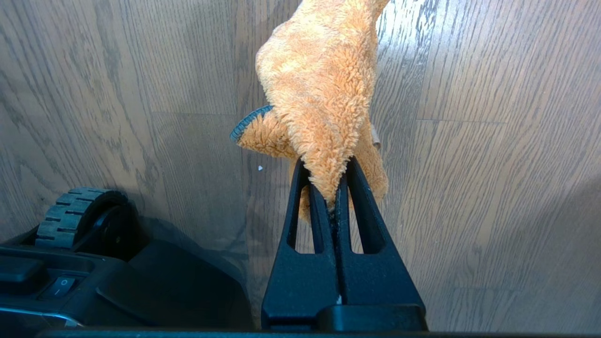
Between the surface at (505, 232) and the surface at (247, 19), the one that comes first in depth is the surface at (247, 19).
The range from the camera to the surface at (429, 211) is 46.7 cm.
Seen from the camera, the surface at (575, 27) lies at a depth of 34.9 cm.
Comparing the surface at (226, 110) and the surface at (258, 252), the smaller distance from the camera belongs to the surface at (226, 110).
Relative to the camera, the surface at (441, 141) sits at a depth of 41.6 cm.
